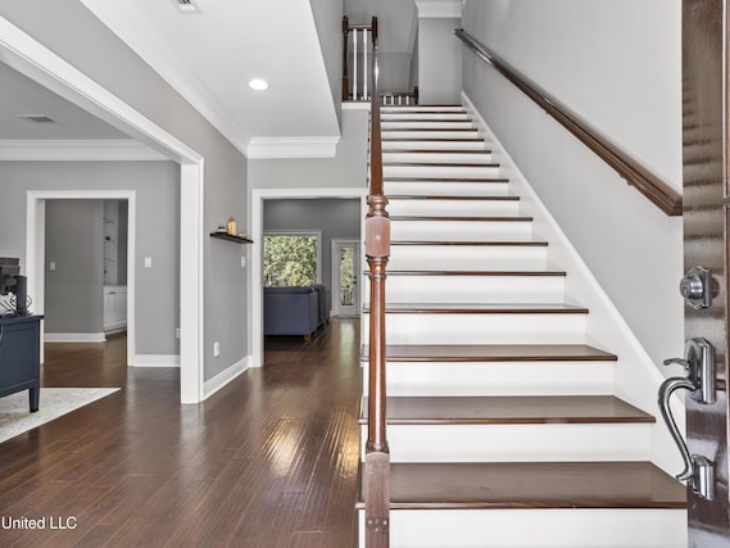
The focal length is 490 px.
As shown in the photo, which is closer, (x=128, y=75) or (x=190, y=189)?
(x=128, y=75)

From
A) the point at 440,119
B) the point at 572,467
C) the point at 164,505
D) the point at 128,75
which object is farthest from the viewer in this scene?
the point at 440,119

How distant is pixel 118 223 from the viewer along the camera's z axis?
29.0 feet

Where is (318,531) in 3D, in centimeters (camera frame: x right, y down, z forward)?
(-18, 101, 190)

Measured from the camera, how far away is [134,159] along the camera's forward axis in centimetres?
553

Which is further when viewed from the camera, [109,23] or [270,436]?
[270,436]

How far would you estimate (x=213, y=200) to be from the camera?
4215 millimetres

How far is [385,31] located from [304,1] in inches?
241

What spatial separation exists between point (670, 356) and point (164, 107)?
10.3 feet

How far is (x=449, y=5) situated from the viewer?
20.6 ft

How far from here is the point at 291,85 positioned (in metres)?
3.64

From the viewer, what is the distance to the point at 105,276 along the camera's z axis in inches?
327

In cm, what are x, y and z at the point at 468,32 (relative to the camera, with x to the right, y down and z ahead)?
(117, -272, 545)

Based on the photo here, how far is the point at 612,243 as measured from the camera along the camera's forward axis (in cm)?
203

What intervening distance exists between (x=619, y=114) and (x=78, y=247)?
7727 mm

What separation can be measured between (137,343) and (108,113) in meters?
3.61

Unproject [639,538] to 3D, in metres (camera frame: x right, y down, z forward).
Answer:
(0.83, 0.79, 1.44)

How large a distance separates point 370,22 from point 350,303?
6.22 m

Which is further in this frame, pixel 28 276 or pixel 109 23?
pixel 28 276

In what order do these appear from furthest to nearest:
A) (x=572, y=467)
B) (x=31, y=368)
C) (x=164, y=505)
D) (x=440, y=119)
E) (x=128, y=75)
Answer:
1. (x=440, y=119)
2. (x=31, y=368)
3. (x=128, y=75)
4. (x=164, y=505)
5. (x=572, y=467)

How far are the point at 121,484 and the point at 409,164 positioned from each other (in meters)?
2.86

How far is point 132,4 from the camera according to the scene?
2.54m

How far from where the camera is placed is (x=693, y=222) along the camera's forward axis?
0.76m
